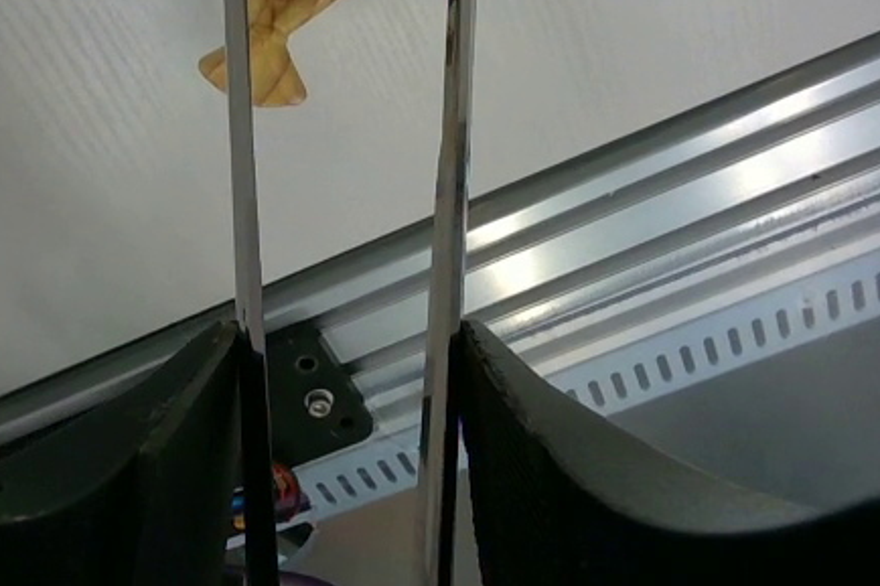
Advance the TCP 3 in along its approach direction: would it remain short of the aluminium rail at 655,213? Yes
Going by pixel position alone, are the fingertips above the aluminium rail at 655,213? No
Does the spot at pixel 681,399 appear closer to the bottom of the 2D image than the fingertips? Yes
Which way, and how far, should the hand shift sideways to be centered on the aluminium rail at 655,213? Right 0.128 m
